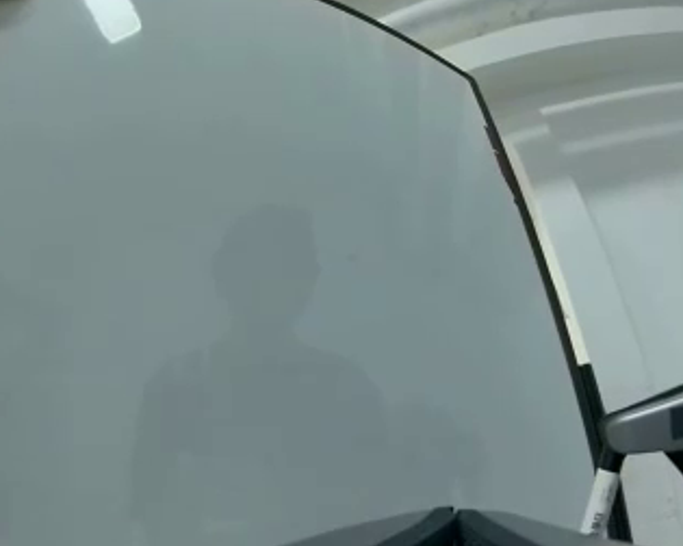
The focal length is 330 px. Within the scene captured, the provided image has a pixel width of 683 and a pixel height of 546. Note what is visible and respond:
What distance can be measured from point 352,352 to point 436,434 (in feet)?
0.276

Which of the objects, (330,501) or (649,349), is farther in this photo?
(649,349)

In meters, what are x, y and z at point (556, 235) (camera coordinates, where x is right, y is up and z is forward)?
(0.473, 0.107, 0.642)

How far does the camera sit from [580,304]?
552mm

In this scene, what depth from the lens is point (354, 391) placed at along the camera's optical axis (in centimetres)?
20.1

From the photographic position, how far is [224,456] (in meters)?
0.158

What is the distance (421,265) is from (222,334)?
168mm

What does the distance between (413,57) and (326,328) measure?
505 millimetres

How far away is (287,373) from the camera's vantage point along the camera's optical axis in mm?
193

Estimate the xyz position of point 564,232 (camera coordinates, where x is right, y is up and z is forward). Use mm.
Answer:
(490, 114, 632)

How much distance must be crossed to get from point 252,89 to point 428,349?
0.281m

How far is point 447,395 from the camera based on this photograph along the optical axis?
8.79 inches

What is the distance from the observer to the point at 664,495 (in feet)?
1.007

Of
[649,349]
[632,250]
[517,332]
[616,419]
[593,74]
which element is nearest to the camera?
[616,419]

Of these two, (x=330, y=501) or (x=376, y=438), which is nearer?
(x=330, y=501)

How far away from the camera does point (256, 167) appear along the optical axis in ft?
0.863

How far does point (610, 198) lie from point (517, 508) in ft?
2.589

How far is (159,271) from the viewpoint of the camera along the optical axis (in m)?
0.197

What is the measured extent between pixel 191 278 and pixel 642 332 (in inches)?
29.97

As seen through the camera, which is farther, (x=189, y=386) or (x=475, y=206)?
(x=475, y=206)

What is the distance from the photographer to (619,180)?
639 millimetres

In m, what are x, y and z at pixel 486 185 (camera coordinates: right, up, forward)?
(0.182, 0.123, 0.405)

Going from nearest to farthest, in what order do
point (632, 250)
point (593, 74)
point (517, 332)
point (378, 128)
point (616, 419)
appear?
point (616, 419), point (517, 332), point (378, 128), point (632, 250), point (593, 74)
